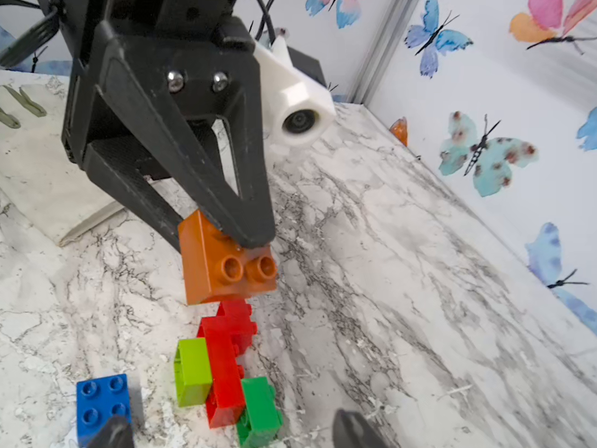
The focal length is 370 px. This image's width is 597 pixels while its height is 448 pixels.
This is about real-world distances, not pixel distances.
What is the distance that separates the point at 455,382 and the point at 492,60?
1.497 ft

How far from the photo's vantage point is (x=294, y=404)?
283 millimetres

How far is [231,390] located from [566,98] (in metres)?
0.54

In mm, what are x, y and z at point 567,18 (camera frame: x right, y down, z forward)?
(325, -239, 540)

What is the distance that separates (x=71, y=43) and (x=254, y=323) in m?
0.21

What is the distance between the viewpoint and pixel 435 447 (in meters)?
0.31

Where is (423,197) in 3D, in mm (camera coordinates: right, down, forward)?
(176, -37, 594)

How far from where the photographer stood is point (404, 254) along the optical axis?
472 mm

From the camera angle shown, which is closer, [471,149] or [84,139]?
[84,139]

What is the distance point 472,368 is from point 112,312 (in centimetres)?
32.8

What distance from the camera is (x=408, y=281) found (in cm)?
43.8

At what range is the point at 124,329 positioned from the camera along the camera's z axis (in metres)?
0.27

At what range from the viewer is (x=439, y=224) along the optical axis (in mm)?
551

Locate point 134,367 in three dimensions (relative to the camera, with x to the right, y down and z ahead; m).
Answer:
(-0.120, 0.098, 0.251)

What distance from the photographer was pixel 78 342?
0.25 metres

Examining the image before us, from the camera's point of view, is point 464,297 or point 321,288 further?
point 464,297

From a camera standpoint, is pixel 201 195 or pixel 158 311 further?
pixel 158 311

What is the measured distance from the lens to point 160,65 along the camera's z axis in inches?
4.68

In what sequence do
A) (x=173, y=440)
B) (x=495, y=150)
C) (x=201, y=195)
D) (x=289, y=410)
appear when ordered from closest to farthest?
(x=201, y=195) < (x=173, y=440) < (x=289, y=410) < (x=495, y=150)

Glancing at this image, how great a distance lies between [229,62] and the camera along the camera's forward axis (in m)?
0.14

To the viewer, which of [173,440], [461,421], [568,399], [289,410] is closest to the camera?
[173,440]

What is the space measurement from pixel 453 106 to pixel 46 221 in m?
0.61

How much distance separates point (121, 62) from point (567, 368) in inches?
19.17
